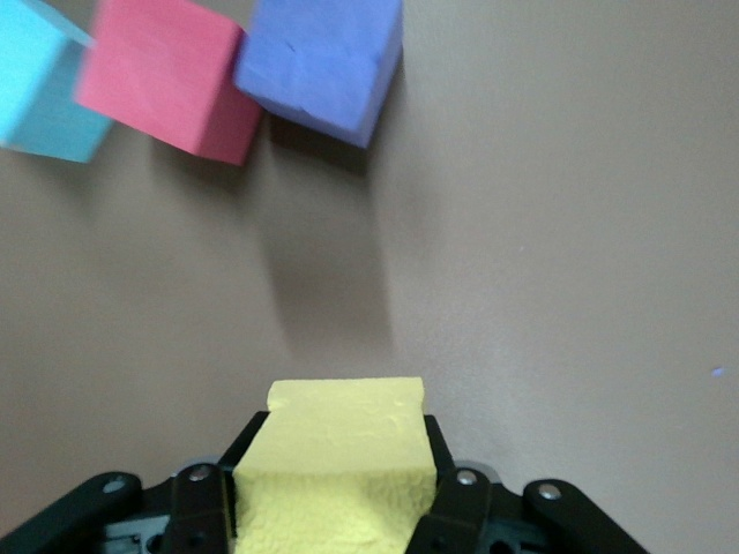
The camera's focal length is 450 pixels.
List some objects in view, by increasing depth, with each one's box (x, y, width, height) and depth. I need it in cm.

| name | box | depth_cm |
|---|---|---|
| blue foam block | [234, 0, 169, 148] | 19.3 |
| pink foam block | [76, 0, 185, 164] | 19.5 |
| light blue foam block | [0, 0, 112, 162] | 19.8 |

